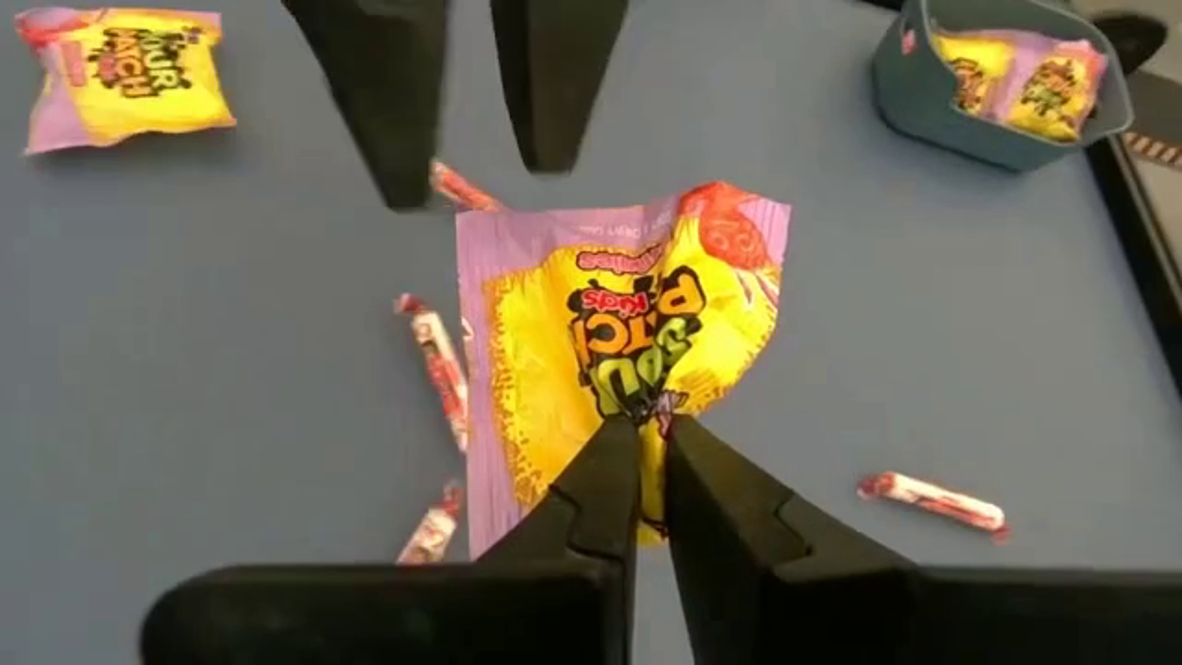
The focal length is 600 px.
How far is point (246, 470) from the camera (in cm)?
22.4
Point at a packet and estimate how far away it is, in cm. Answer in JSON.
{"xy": [133, 84], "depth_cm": 25.3}
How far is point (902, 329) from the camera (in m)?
0.34
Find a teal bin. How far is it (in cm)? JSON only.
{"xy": [913, 74], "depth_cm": 37.8}
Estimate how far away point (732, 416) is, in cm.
28.9
